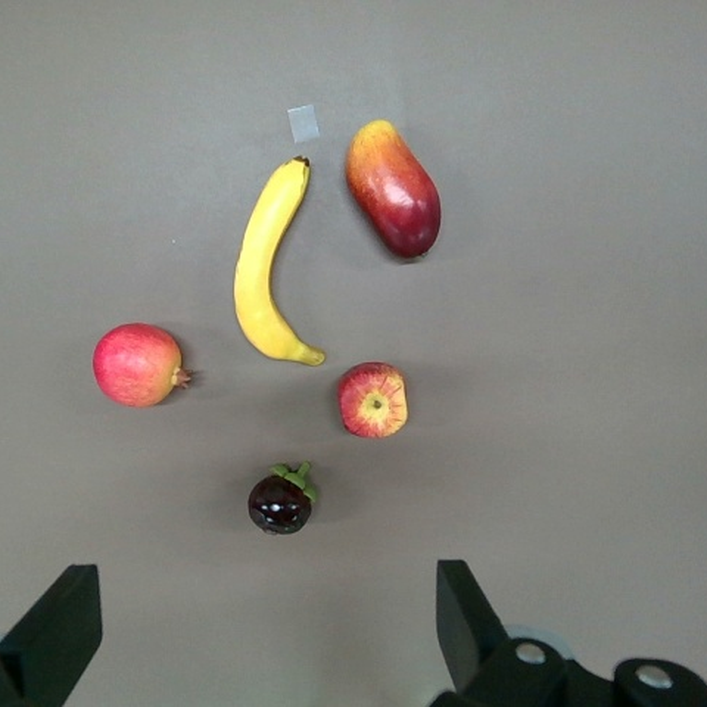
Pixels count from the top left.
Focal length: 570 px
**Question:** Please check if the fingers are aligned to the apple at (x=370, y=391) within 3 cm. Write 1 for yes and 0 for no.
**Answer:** 0

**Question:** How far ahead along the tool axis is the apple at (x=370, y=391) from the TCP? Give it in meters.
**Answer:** 0.344 m

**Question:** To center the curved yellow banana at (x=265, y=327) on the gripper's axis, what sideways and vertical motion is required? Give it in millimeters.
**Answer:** 29 mm left, then 60 mm up

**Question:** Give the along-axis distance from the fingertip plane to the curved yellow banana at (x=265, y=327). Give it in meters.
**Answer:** 0.372 m

